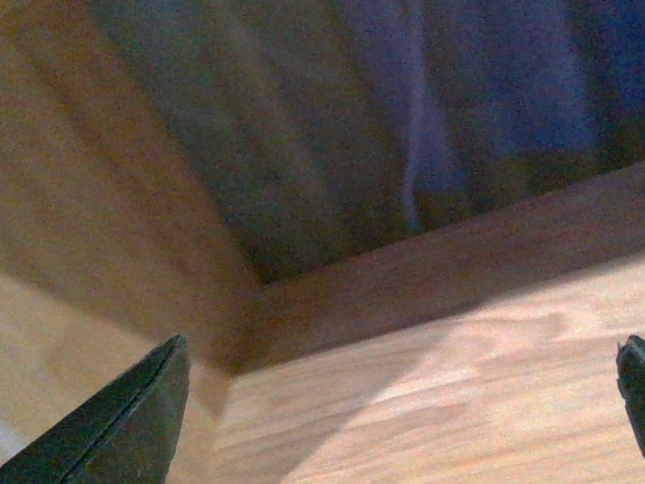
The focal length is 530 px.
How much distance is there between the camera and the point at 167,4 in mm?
491

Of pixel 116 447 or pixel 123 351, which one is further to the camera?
pixel 123 351

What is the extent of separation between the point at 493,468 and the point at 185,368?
0.254 meters

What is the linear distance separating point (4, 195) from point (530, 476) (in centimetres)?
33.4

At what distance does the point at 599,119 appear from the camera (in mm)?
528

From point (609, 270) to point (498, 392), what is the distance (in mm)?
137

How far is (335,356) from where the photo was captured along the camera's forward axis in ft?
1.469

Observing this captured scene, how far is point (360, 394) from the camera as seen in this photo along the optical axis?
0.396 meters

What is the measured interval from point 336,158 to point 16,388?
379 millimetres

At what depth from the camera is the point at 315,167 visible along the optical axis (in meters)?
0.578

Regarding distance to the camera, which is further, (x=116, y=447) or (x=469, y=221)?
(x=469, y=221)

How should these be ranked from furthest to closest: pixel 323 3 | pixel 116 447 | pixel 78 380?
1. pixel 323 3
2. pixel 78 380
3. pixel 116 447

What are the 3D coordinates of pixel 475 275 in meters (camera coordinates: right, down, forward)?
(0.135, 0.030, 0.457)

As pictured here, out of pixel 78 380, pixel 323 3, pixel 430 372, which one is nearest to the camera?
pixel 78 380

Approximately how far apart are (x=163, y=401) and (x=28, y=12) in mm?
377

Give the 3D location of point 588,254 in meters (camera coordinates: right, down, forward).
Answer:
(0.216, 0.010, 0.413)

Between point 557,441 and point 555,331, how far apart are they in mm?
91

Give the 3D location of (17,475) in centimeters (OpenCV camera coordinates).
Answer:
(-3.8, 2.9, 6.8)

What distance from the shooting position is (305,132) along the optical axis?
556 mm

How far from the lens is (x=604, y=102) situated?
1.699ft

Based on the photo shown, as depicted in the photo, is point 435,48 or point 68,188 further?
point 435,48

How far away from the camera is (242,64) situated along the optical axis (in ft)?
1.706

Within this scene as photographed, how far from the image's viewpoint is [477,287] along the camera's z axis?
44.0 centimetres
